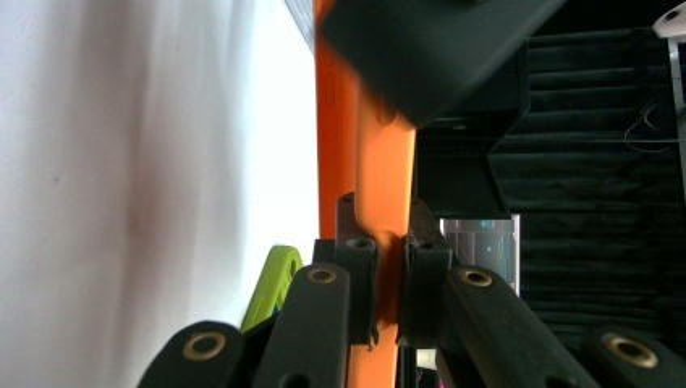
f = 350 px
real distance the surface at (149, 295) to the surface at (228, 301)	57 millimeters
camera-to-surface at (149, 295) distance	123 millimeters
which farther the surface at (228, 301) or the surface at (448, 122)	the surface at (448, 122)
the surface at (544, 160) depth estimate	1747 millimeters
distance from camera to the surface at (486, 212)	1327 millimeters
